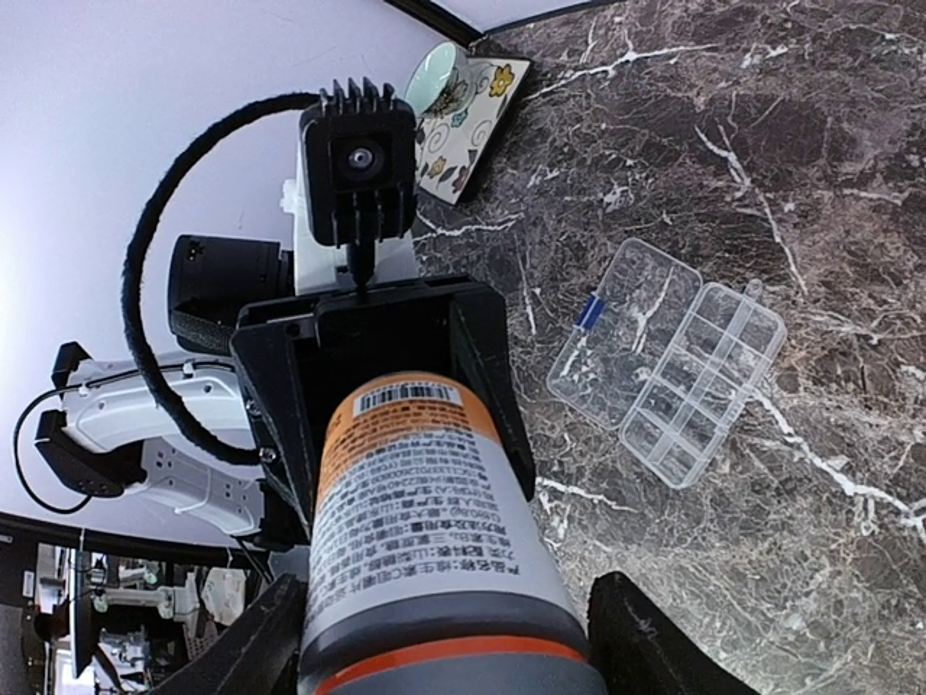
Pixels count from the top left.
If something is placed just left of the barcode in the picture, is it on the side of the barcode that faces the blue tag at (593, 310)?
(a) no
(b) yes
a
Suppose this picture is shown in a mirrored, selfie-style preview. Does the blue tag at (593, 310) appear on the right or left side of the barcode?
(a) right
(b) left
b
